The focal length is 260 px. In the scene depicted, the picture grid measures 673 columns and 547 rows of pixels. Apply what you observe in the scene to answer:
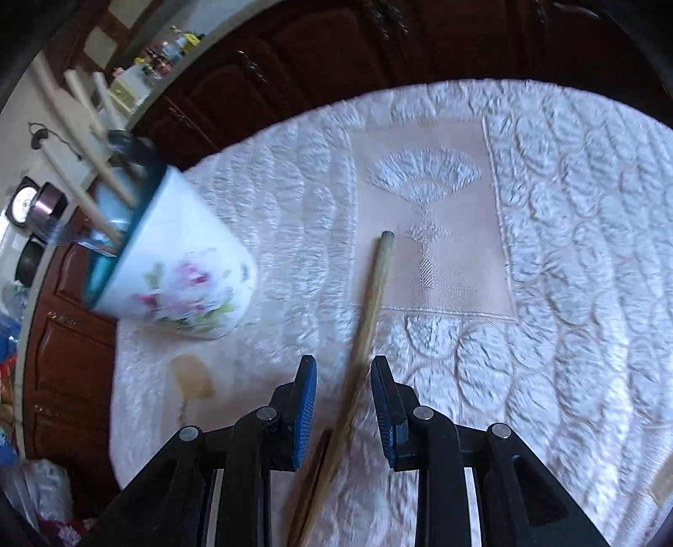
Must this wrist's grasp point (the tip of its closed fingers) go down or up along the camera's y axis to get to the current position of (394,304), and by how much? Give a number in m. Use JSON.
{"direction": "up", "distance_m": 0.034}

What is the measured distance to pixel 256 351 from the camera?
176mm

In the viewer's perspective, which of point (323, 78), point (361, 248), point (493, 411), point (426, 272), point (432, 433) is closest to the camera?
point (432, 433)

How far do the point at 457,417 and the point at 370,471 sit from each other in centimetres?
5.2

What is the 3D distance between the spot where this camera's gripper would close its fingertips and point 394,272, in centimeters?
6.5

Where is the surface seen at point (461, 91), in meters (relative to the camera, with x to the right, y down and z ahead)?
(0.086, -0.146, 0.123)

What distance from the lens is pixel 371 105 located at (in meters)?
0.154

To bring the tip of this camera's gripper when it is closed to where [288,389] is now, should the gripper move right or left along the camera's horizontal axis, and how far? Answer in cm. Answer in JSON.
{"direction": "left", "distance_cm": 2.0}

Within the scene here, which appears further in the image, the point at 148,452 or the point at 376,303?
the point at 148,452

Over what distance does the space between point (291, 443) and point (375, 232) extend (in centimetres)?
13.5

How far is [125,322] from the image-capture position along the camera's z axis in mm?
272

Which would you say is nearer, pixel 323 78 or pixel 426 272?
pixel 426 272

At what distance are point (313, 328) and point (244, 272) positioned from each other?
0.248 ft

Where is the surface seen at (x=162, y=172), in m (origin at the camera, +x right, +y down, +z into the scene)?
(-0.104, -0.075, 0.114)

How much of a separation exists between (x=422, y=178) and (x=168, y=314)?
0.190m

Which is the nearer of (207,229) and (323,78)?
(207,229)

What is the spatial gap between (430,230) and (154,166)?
6.73 inches

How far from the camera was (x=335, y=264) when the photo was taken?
6.77 inches

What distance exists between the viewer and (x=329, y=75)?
1.794 feet

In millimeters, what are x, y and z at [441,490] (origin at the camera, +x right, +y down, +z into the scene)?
(25, 46, 46)

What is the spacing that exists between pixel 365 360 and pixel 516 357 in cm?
8.2

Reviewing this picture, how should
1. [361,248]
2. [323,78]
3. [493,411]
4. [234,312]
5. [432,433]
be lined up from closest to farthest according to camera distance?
1. [432,433]
2. [493,411]
3. [361,248]
4. [234,312]
5. [323,78]

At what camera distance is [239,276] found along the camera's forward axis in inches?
7.32

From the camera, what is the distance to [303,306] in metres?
0.171

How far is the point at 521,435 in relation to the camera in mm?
89

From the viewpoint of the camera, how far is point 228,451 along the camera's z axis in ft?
0.190

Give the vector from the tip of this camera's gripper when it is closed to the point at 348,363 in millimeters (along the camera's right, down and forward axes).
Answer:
(4, 0, 14)
